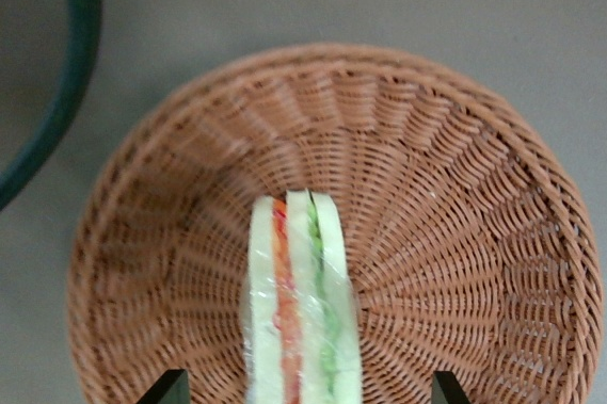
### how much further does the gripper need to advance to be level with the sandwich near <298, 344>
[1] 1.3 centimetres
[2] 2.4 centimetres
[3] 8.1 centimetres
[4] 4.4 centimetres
2

